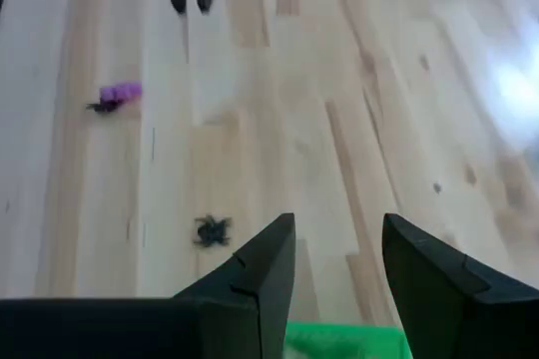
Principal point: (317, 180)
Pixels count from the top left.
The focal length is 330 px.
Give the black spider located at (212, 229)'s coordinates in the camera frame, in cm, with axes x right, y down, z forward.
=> (-8.3, 4.3, 26.7)
